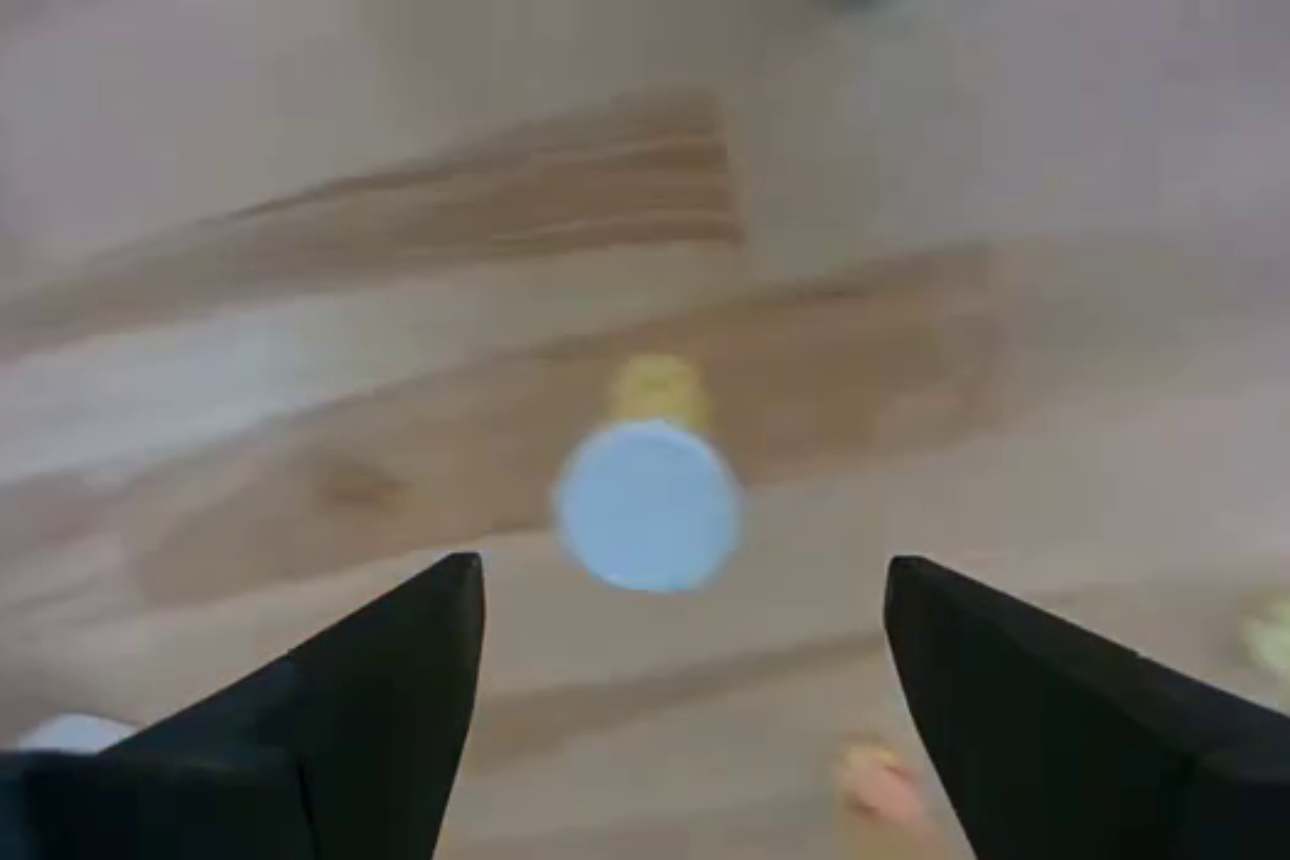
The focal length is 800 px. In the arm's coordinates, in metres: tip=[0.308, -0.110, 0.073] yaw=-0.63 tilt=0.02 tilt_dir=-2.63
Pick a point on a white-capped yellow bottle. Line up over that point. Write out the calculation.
White-capped yellow bottle: at (649, 492)
Where the gripper would land: (685, 556)
Offset right in the image ≈ -0.005 m
Offset up in the image ≈ 0.010 m
Image right, in the arm's axes = (cos(yaw), sin(yaw)) = (cos(-0.63), sin(-0.63)) = (0.808, -0.589)
Image up, in the arm's axes = (-sin(yaw), cos(yaw)) = (0.589, 0.808)
Move = offset right × image right + offset up × image up = -0.005 × (0.808, -0.589) + 0.010 × (0.589, 0.808) = (0.002, 0.011) m
New position = tip + move = (0.308, -0.110) + (0.002, 0.011) = (0.310, -0.099) m
Length of the move = √(0.002² + 0.011²) = 0.011 m
Lined up to begin with (within 0.02 m)? 0.011 < 0.02, so yes
